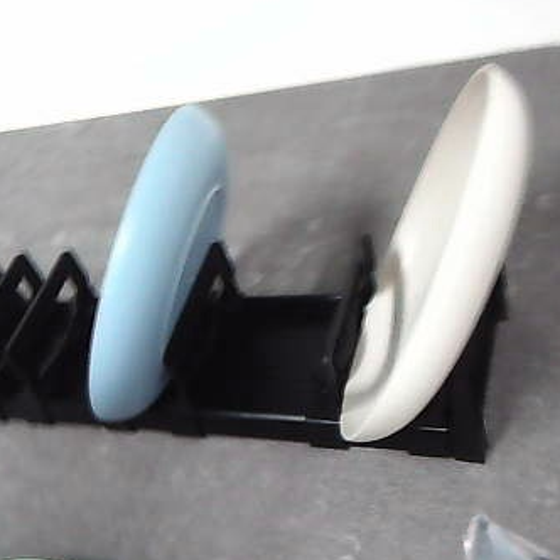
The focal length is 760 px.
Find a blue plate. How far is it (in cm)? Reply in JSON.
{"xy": [174, 215], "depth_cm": 38.6}
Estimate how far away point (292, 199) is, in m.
0.64
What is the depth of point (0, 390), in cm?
57.3
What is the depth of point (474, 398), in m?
0.40
